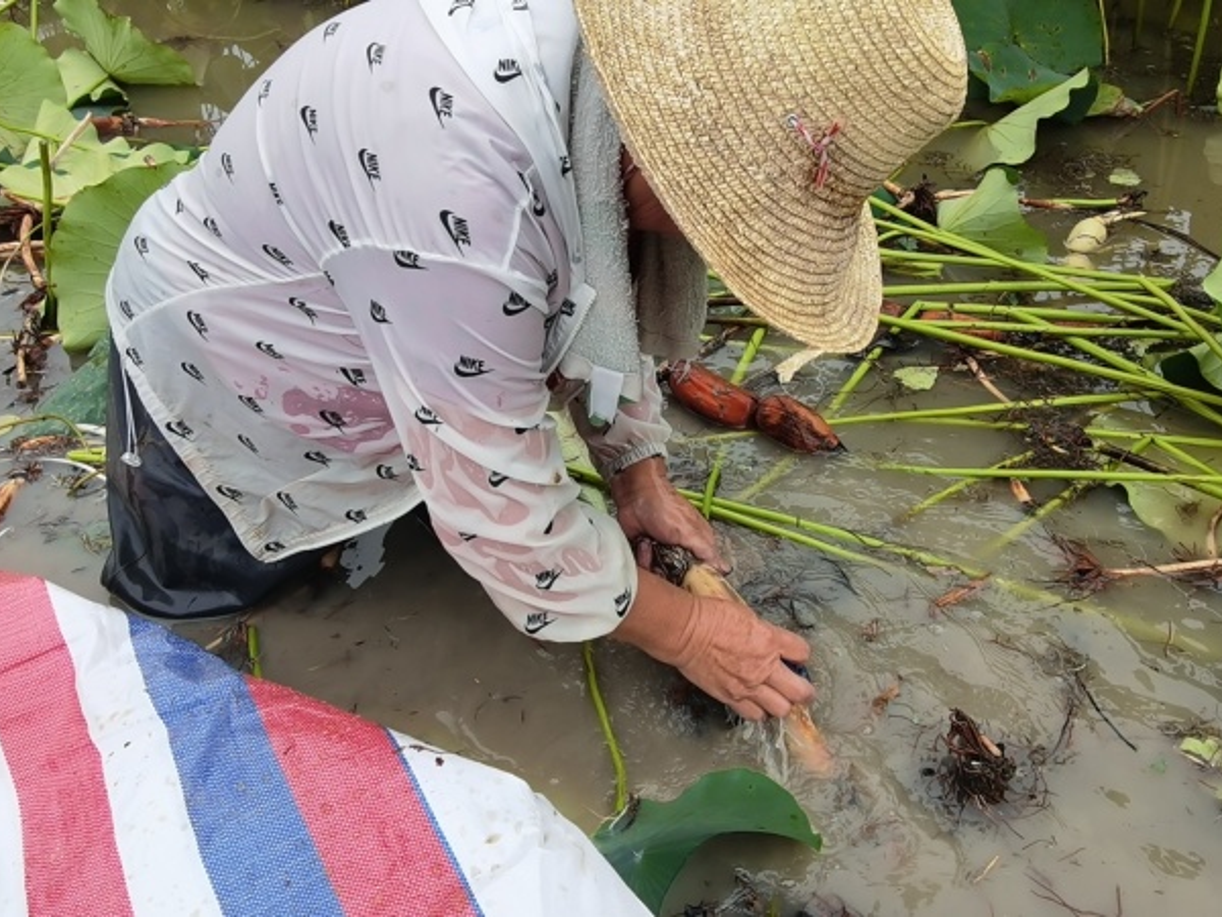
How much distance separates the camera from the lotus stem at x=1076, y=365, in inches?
Roughly 72.0 inches from the viewpoint.

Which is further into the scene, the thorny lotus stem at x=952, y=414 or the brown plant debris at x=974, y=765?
It's the thorny lotus stem.

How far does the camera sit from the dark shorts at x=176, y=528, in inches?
It's 60.8 inches away.

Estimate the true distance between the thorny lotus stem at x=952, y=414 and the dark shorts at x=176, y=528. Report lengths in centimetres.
The distance is about 90.9 centimetres.

